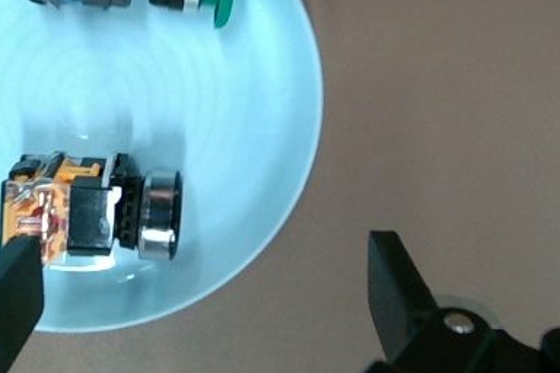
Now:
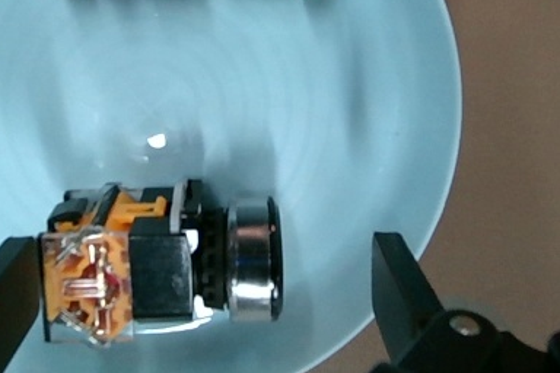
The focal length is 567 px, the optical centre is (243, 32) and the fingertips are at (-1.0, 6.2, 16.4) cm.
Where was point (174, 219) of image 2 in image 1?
[105, 179]
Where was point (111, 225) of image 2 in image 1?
[57, 179]
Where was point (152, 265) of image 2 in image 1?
[85, 210]
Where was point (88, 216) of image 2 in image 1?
[39, 172]
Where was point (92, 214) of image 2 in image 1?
[43, 172]
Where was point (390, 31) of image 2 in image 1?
[278, 59]
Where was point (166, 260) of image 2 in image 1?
[96, 206]
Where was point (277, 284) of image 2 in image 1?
[175, 232]
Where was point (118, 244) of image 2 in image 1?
[62, 192]
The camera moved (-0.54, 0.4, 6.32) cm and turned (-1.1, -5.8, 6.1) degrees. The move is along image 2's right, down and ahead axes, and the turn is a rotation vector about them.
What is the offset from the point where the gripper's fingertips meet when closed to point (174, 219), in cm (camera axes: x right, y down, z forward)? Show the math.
In image 1: (105, 179)
Lens distortion: small
Corrected for the turn = (105, 179) rotated by (1.1, 5.8, -6.1) degrees = (180, 175)
Disparity in y = 175 - 219 = -44 px
Pixels from centre = 175 - 32 = 143 px
Depth = (focal length * move down - pixels from centre * move ahead) / disparity = (567 * 0.4 - 143 * 6.32) / (-44) = (226.8 - 903.76) / (-44) = -676.96 / (-44) = 15.4 cm
Right of the camera = (x - centre x) * depth / focal length = (174 - 243) * 15.4 / 567 = -1.9 cm
Down from the camera = (y - centre y) * depth / focal length = (219 - 32) * 15.4 / 567 = 5.1 cm
Offset = (right, down, depth) - fingertips = (-1.9, 5.1, 15.4) - (-1.0, 6.2, 16.4) = (-0.9, -1.1, -1.0) cm
Is that point where the fingertips would close? maybe
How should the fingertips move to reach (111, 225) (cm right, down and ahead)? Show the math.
In image 1: (57, 179)
Lens distortion: small
Corrected for the turn = (57, 179) rotated by (1.1, 5.8, -6.1) degrees = (135, 179)
Disparity in y = 179 - 225 = -46 px
Pixels from centre = 179 - 32 = 147 px
Depth = (focal length * move down - pixels from centre * move ahead) / disparity = (567 * 0.4 - 147 * 6.32) / (-46) = (226.8 - 929.04) / (-46) = -702.24 / (-46) = 15.3 cm
Right of the camera = (x - centre x) * depth / focal length = (111 - 243) * 15.3 / 567 = -3.6 cm
Down from the camera = (y - centre y) * depth / focal length = (225 - 32) * 15.3 / 567 = 5.2 cm
Offset = (right, down, depth) - fingertips = (-3.6, 5.2, 15.3) - (-1.0, 6.2, 16.4) = (-2.6, -1.0, -1.1) cm
Is that point where the fingertips would close? maybe
